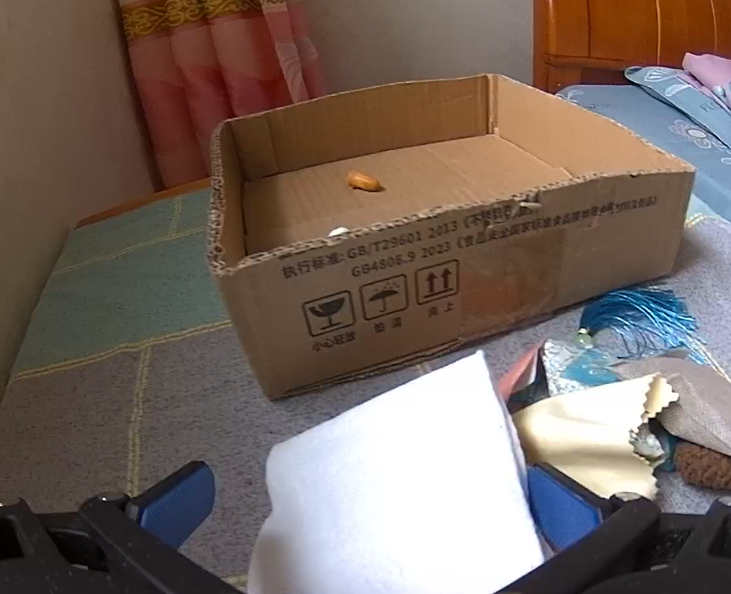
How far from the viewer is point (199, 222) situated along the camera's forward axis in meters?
0.377

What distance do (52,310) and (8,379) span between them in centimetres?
6.4

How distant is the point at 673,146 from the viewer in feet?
2.488

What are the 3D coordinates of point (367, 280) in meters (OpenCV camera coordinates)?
(0.001, -0.007, 0.195)

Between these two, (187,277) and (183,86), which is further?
(183,86)

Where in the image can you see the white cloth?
[394,487]

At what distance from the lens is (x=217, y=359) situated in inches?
9.83

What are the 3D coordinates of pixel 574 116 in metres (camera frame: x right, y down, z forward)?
(0.152, -0.137, 0.312)

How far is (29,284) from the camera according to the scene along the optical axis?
33.0 cm

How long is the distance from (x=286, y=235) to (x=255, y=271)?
130 millimetres

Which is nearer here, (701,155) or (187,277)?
(187,277)

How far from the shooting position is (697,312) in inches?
9.49

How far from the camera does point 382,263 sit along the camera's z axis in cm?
19.2

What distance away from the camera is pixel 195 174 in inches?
31.18

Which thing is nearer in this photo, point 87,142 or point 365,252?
point 365,252

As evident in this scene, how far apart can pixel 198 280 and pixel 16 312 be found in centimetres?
16.0

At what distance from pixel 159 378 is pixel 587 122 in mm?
322

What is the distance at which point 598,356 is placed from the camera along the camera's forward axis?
203 millimetres

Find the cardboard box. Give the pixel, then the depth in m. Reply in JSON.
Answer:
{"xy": [439, 280], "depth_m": 0.207}
